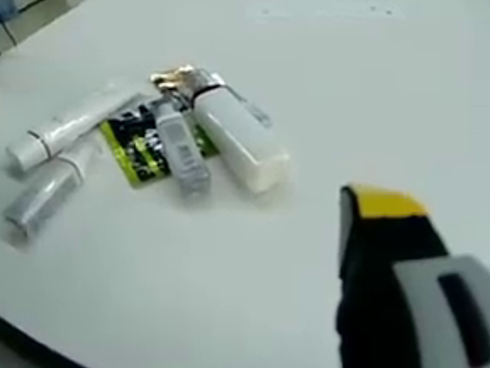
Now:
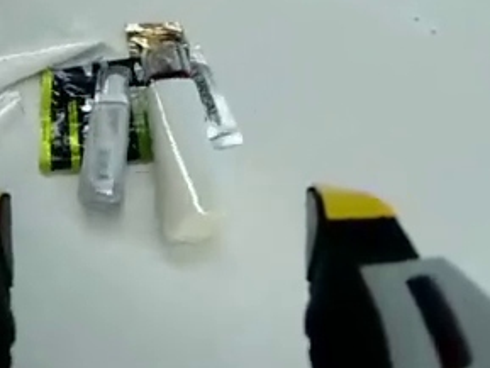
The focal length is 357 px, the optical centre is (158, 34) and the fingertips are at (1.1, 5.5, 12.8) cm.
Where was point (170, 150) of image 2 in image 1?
[230, 132]
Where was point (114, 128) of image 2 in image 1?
[182, 132]
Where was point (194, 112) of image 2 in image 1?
[234, 107]
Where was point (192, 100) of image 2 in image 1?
[230, 100]
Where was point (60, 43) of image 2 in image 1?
[103, 100]
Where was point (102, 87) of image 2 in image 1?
[158, 112]
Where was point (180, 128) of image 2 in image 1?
[228, 120]
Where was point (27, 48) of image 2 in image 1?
[78, 109]
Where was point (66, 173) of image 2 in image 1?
[154, 181]
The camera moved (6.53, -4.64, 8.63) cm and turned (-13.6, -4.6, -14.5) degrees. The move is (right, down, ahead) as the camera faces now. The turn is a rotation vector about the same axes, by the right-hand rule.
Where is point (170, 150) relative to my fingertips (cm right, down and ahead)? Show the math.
Same point in image 1: (230, 132)
Lens distortion: small
Corrected for the turn = (230, 132) rotated by (13.6, 4.6, 14.5) degrees = (241, 65)
Shift in y = 65 - 150 = -85 px
Pixels from centre = 65 - 34 = 31 px
Depth = (focal length * move down - pixels from centre * move ahead) / shift = (357 * (-4.64) - 31 * 8.63) / (-85) = (-1656.48 - 267.53) / (-85) = -1924.01 / (-85) = 22.6 cm
Right of the camera ≈ 0.8 cm
Down from the camera ≈ 7.6 cm
From the fingertips = (right, down, depth) - fingertips = (0.8, 7.6, 22.6) - (1.1, 5.5, 12.8) = (-0.3, 2.1, 9.8) cm
Would the fingertips close on that exact spot? no
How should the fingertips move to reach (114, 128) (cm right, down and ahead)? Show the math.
Same point in image 1: (182, 132)
Lens distortion: small
Corrected for the turn = (182, 132) rotated by (13.6, 4.6, 14.5) degrees = (195, 52)
Shift in x = 195 - 114 = 81 px
Pixels from centre = 195 - 158 = 37 px
Depth = (focal length * move right - pixels from centre * move ahead) / shift = (357 * 6.53 - 37 * 8.63) / 81 = (2331.21 - 319.31) / 81 = 2011.9 / 81 = 24.8 cm
Right of the camera ≈ -3.2 cm
Down from the camera ≈ 6.7 cm
From the fingertips = (right, down, depth) - fingertips = (-3.2, 6.7, 24.8) - (1.1, 5.5, 12.8) = (-4.3, 1.2, 12.0) cm
Would the fingertips close on that exact spot? no
